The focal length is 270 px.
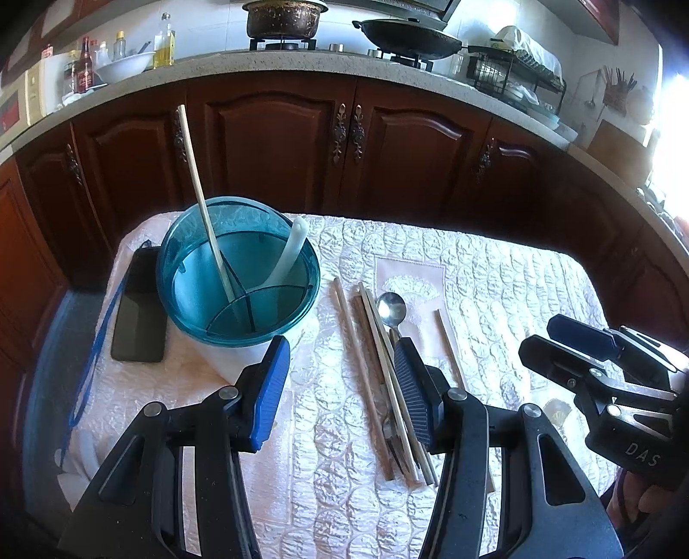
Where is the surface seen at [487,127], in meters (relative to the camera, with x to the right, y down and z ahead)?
(0.413, -0.436, 0.572)

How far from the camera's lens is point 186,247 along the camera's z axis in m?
0.186

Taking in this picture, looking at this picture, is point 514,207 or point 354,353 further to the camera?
point 514,207

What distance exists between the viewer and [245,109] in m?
0.485

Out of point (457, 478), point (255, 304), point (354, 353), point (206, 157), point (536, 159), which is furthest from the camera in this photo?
point (536, 159)

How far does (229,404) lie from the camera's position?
72 millimetres

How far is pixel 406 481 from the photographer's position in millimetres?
182

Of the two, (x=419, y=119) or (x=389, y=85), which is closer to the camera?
(x=389, y=85)

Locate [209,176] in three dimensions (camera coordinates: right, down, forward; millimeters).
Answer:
(-341, -272, 589)

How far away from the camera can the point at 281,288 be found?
200 millimetres

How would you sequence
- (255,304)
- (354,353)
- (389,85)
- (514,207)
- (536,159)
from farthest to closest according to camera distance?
(514,207), (536,159), (389,85), (354,353), (255,304)

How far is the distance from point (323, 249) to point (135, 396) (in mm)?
282

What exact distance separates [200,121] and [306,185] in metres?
0.329

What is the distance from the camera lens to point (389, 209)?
2.481 ft

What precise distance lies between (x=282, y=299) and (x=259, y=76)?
531mm

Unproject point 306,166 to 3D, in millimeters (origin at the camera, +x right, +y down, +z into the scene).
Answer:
(-87, -292, 626)

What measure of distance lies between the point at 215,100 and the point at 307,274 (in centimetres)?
54.3

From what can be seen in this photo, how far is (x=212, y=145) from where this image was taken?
0.533 metres

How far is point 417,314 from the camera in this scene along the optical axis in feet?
1.040

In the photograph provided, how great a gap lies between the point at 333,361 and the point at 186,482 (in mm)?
192

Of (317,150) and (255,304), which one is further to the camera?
(317,150)

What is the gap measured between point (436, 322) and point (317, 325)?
0.146 meters

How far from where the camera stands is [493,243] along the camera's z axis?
0.370 metres
